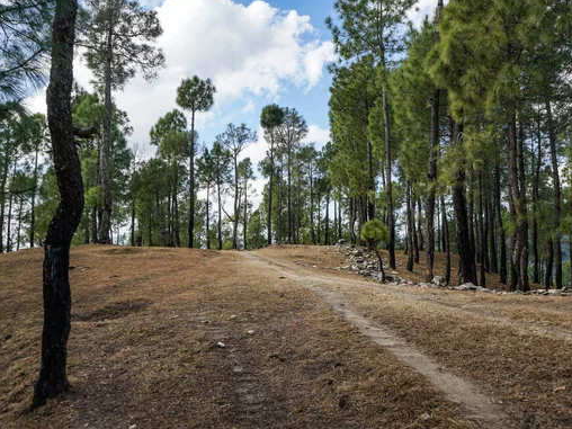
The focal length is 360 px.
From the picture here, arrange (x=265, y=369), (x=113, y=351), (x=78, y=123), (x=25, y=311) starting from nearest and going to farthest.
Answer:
(x=265, y=369) < (x=113, y=351) < (x=25, y=311) < (x=78, y=123)

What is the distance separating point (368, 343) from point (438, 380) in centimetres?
128

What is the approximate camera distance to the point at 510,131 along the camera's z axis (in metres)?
9.55

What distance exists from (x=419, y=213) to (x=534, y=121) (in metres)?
10.6

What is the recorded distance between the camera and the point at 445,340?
477 centimetres

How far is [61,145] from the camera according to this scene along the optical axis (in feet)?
14.2

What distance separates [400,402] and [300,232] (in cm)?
4353

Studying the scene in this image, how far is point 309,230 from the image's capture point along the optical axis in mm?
46583

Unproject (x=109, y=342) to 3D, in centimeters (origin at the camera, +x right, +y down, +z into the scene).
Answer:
(-285, 208, 592)

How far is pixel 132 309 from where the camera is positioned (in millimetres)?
7967

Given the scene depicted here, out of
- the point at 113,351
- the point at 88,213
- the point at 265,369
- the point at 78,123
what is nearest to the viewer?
the point at 265,369

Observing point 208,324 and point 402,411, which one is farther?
point 208,324

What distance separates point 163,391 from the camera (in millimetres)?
4205

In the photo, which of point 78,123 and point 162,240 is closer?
point 78,123

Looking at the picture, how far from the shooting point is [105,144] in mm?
19099

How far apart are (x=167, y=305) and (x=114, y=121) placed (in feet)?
89.3

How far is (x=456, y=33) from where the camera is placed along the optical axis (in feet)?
30.7

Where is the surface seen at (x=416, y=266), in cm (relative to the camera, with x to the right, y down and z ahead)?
(789, 313, 2132)

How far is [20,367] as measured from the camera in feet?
17.6

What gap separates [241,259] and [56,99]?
13.9m

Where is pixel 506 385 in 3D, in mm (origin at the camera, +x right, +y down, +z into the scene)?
(2163, 1679, 3429)

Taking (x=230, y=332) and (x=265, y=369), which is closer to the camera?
(x=265, y=369)

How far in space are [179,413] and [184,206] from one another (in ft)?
134
